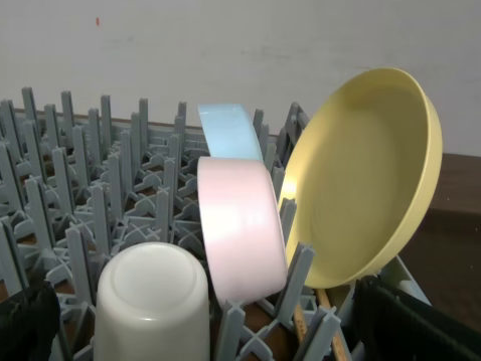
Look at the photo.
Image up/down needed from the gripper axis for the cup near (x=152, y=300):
down
